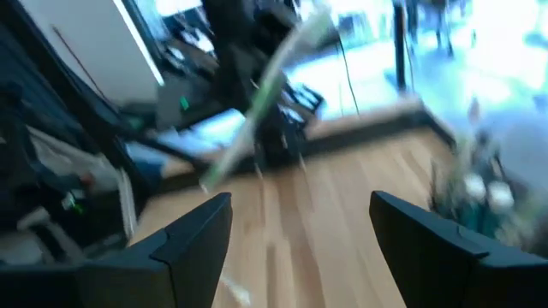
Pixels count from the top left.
For this image, determine the depth of the station at 475,185. -> The camera's distance to the station at 475,185 comes out to 36.8 cm.
Relative to the hand, does the station at 475,185 fall on the left or right? -> In this image, the station at 475,185 sits on the gripper's right.
